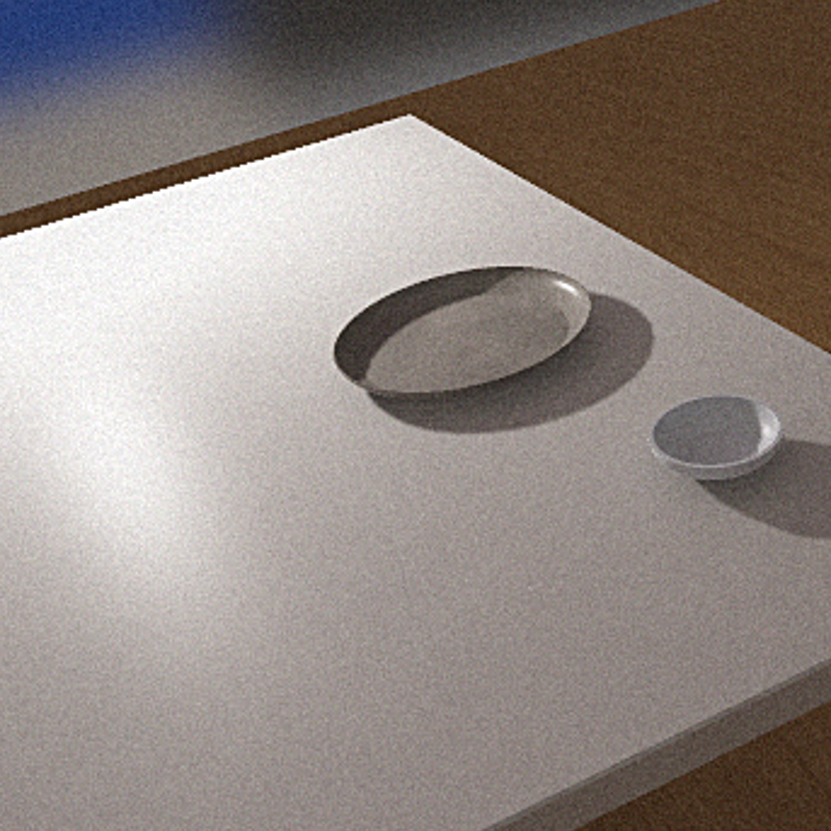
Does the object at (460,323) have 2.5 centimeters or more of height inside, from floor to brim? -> no
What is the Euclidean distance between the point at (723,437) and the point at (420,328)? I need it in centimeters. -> around 33.5 centimeters
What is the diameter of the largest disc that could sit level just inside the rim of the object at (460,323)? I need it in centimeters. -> around 22.0 centimeters
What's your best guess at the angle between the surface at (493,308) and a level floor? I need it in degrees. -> around 0 degrees
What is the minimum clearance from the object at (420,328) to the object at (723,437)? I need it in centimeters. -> around 13.0 centimeters
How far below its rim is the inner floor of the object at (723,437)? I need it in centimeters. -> around 1.9 centimeters
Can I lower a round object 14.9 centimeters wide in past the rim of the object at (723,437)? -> no
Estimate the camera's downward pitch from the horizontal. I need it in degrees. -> around 30 degrees
